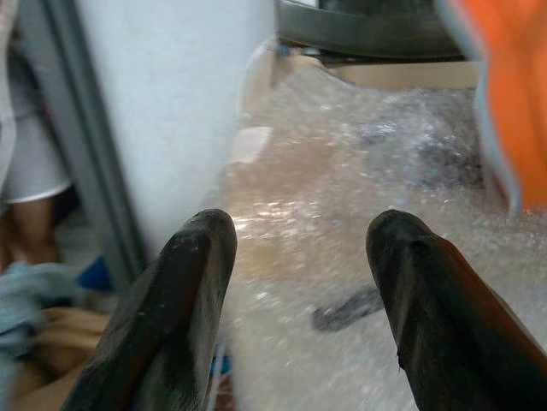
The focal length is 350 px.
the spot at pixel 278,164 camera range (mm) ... 206
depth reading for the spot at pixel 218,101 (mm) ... 671
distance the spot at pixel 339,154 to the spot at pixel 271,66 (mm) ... 238
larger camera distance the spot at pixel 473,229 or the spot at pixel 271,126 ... spot at pixel 271,126
